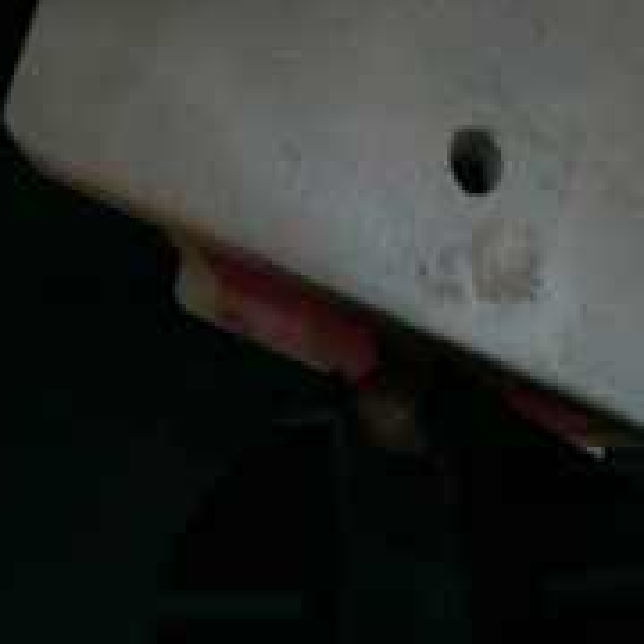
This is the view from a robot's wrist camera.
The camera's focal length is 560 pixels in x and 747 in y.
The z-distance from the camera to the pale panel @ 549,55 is 85mm.
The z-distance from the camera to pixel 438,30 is 87mm.
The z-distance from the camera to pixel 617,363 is 81mm.
